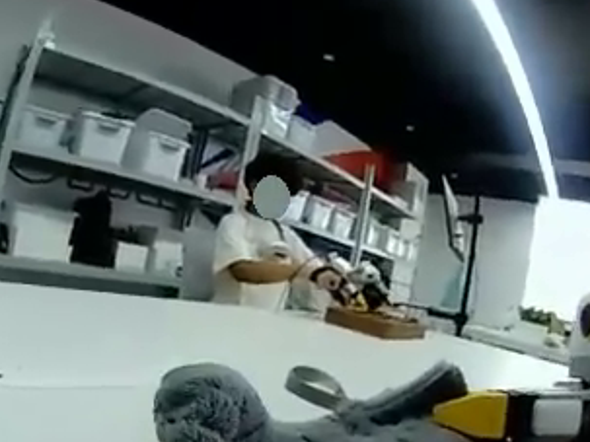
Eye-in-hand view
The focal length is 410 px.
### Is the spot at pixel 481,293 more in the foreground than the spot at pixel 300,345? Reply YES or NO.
NO.

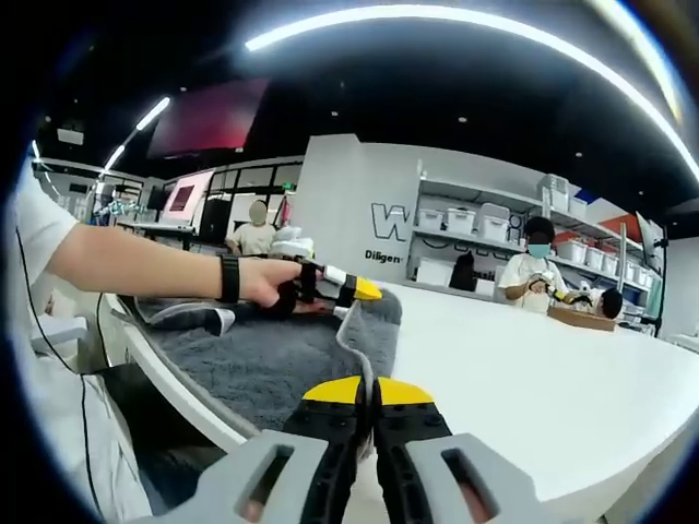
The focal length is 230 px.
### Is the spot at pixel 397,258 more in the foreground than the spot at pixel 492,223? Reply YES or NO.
NO.

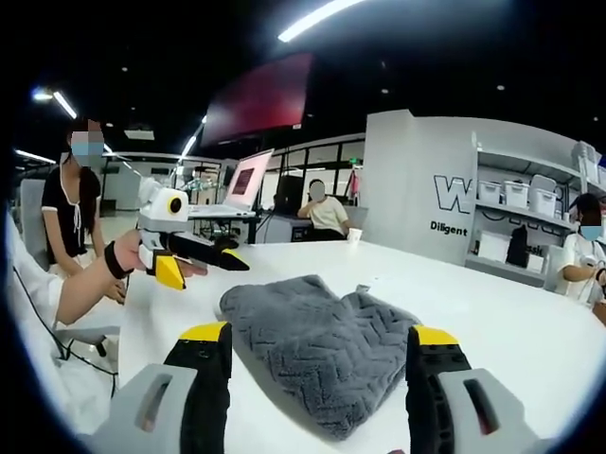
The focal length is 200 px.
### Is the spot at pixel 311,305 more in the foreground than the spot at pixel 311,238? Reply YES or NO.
YES.

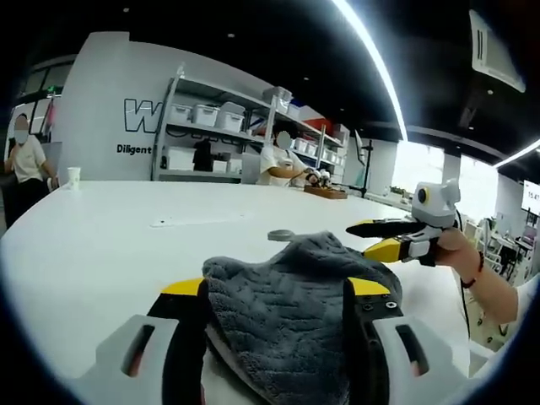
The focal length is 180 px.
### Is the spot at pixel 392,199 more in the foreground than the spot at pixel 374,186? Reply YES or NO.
YES.

